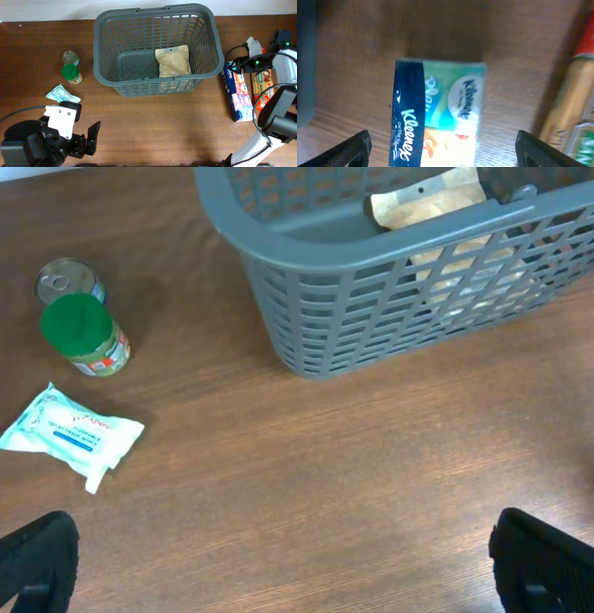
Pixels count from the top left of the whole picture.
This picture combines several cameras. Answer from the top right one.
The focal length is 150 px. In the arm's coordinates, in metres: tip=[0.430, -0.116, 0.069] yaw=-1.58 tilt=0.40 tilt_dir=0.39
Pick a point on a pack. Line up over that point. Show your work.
Pack: at (436, 121)
Where the gripper would land: (449, 126)
Gap right in the picture ≈ -0.010 m
Gap up in the picture ≈ 0.003 m
Picture right, in the arm's axes = (cos(yaw), sin(yaw)) = (cos(-1.58), sin(-1.58)) = (-0.009, -1.000)
Picture up, in the arm's axes = (-sin(yaw), cos(yaw)) = (1.000, -0.009)
Move = gap right × picture right + gap up × picture up = -0.010 × (-0.009, -1.000) + 0.003 × (1.000, -0.009) = (0.003, 0.010) m
Target = tip + move = (0.430, -0.116) + (0.003, 0.010) = (0.433, -0.106) m
Length of the move = √(0.003² + 0.010²) = 0.010 m
Lined up to begin with (within 0.02 m)? 0.010 < 0.02, so yes
